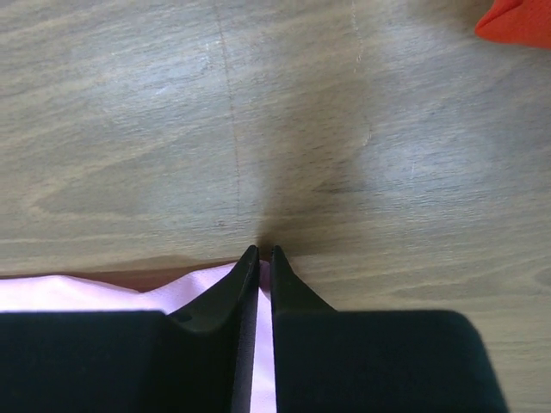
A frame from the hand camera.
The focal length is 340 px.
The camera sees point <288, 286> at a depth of 9.6 centimeters.
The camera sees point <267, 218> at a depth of 14.6 centimeters.
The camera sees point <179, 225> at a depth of 15.4 centimeters.
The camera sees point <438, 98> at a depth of 11.4 centimeters.
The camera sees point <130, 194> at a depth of 15.0 centimeters.
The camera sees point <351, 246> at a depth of 14.7 centimeters.
